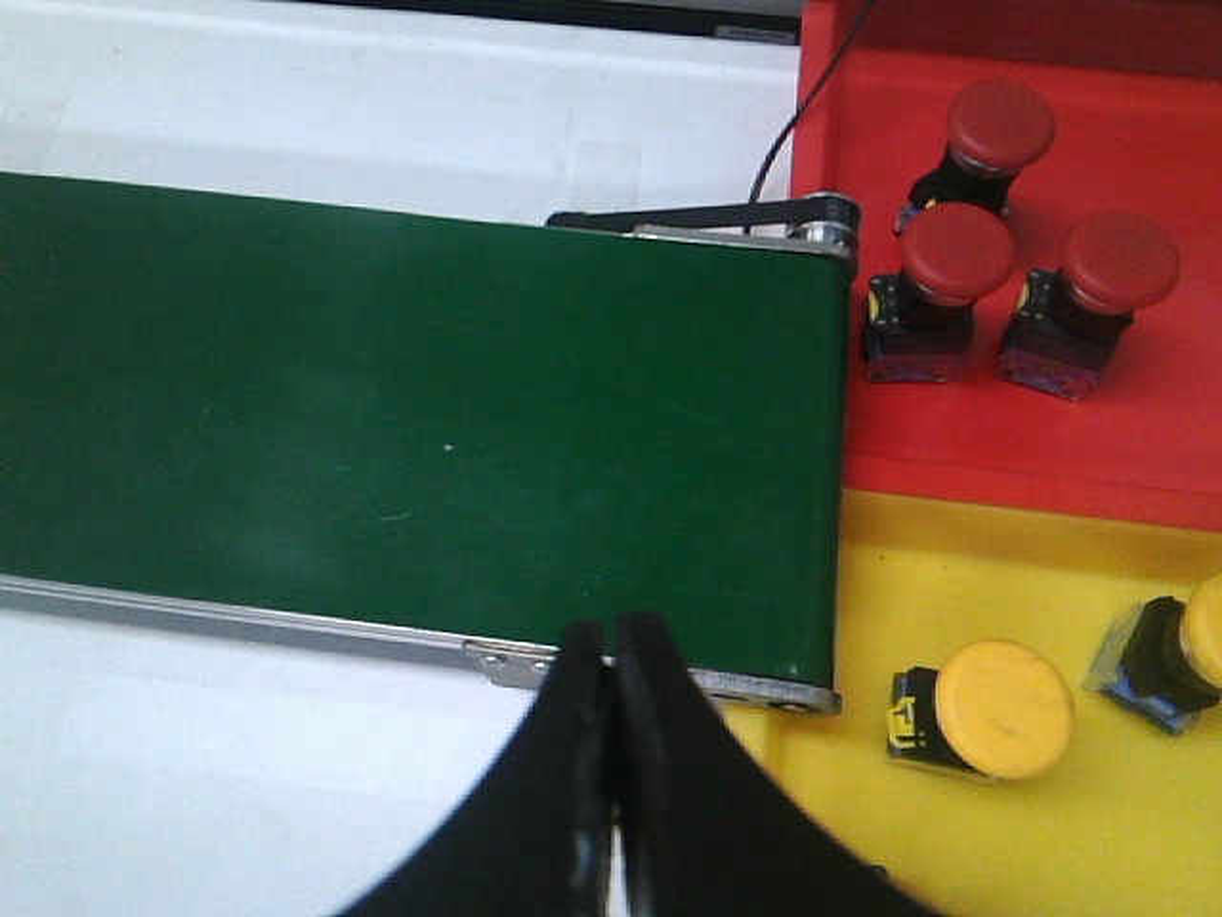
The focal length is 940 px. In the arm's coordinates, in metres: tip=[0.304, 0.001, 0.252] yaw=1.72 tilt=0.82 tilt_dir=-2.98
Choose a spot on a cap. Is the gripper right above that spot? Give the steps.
Cap: pixel (1003, 705)
Going straight down, the gripper lands at: (639, 832)
Offset right in the picture ≈ 0.102 m
Offset up in the picture ≈ 0.026 m
Picture right, in the arm's axes = (cos(yaw), sin(yaw)) = (cos(1.72), sin(1.72)) = (-0.149, 0.989)
Picture up, in the arm's axes = (-sin(yaw), cos(yaw)) = (-0.989, -0.149)
Move = offset right × picture right + offset up × picture up = 0.102 × (-0.149, 0.989) + 0.026 × (-0.989, -0.149) = (-0.041, 0.097) m
Target = tip + move = (0.304, 0.001) + (-0.041, 0.097) = (0.263, 0.098) m
Distance to move = √((-0.041)² + 0.097²) = 0.105 m
Lined up (within 0.02 m)? 0.105 ≥ 0.02, so no
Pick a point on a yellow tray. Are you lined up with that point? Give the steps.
Yellow tray: pixel (1110, 835)
Going straight down, the gripper lands at: (639, 832)
Offset right in the picture ≈ 0.157 m
Offset up in the picture ≈ -0.003 m
Picture right, in the arm's axes = (cos(yaw), sin(yaw)) = (cos(1.72), sin(1.72)) = (-0.149, 0.989)
Picture up, in the arm's axes = (-sin(yaw), cos(yaw)) = (-0.989, -0.149)
Move = offset right × picture right + offset up × picture up = 0.157 × (-0.149, 0.989) + (-0.003) × (-0.989, -0.149) = (-0.020, 0.156) m
Target = tip + move = (0.304, 0.001) + (-0.020, 0.156) = (0.284, 0.157) m
Distance to move = √((-0.020)² + 0.156²) = 0.157 m
Lined up (within 0.02 m)? 0.157 ≥ 0.02, so no
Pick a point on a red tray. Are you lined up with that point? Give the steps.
Red tray: pixel (1135, 449)
Going straight down, the gripper lands at: (639, 832)
Offset right in the picture ≈ 0.197 m
Offset up in the picture ≈ 0.135 m
Picture right, in the arm's axes = (cos(yaw), sin(yaw)) = (cos(1.72), sin(1.72)) = (-0.149, 0.989)
Picture up, in the arm's axes = (-sin(yaw), cos(yaw)) = (-0.989, -0.149)
Move = offset right × picture right + offset up × picture up = 0.197 × (-0.149, 0.989) + 0.135 × (-0.989, -0.149) = (-0.163, 0.175) m
Target = tip + move = (0.304, 0.001) + (-0.163, 0.175) = (0.141, 0.176) m
Distance to move = √((-0.163)² + 0.175²) = 0.239 m
Lined up (within 0.02 m)? 0.239 ≥ 0.02, so no
